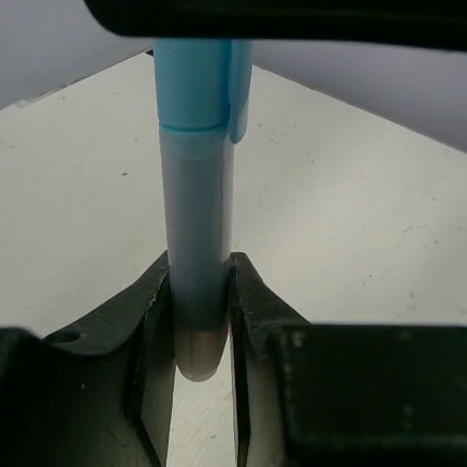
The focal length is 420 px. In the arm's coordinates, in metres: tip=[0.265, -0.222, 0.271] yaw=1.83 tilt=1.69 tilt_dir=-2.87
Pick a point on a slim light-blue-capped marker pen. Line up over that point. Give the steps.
Slim light-blue-capped marker pen: pixel (201, 74)
Where the gripper would land: below the picture
Error right in the picture ≈ -0.006 m
Error up in the picture ≈ -0.021 m, ignoring height (the point only appears above the landing spot because of the viewpoint)
Picture right, in the arm's axes = (cos(yaw), sin(yaw)) = (cos(1.83), sin(1.83)) = (-0.256, 0.967)
Picture up, in the arm's axes = (-sin(yaw), cos(yaw)) = (-0.967, -0.256)
Move = error right * picture right + error up * picture up = -0.006 * (-0.256, 0.967) + (-0.021) * (-0.967, -0.256) = (0.022, 0.000) m
New position = tip + move = (0.265, -0.222) + (0.022, 0.000) = (0.287, -0.222) m
Length of the move = sqrt(0.022^2 + 0.000^2) = 0.022 m
Lined up before moving (within 0.02 m)? 0.022 >= 0.02, so no
